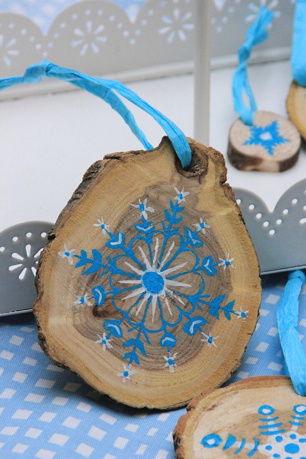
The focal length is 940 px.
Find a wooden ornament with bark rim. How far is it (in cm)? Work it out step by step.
Location: (150, 278)
Endpoints: (135, 405), (166, 137)
Size in pixels = sqrt((166 - 135)^2 + (405 - 137)^2) = 270 px
Physical size ≈ 7.2 cm
Depth = focal length * physical size / size in pixels = 940 * 7.2 / 270 = 25.1 cm
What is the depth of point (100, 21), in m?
0.38
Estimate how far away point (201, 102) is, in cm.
29.9
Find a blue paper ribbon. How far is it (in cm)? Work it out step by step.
Location: (241, 69)
Endpoints: (244, 123), (263, 6)
Size in pixels = sqrt((263 - 244)^2 + (123 - 6)^2) = 119 px
Physical size ≈ 4.9 cm
Depth = focal length * physical size / size in pixels = 940 * 4.9 / 119 = 38.7 cm
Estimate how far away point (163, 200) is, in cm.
24.9
